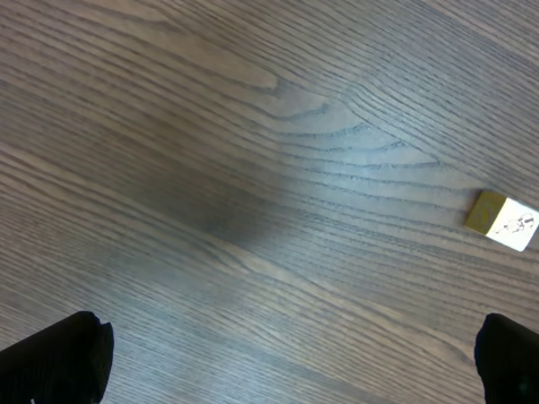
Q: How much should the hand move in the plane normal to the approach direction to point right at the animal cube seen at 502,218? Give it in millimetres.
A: Right by 152mm; down by 47mm
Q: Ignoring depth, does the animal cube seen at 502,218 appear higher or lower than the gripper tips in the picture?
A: Higher
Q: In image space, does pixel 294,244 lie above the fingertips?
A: Yes
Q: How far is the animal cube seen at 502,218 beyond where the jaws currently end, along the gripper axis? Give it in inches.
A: 5.9in
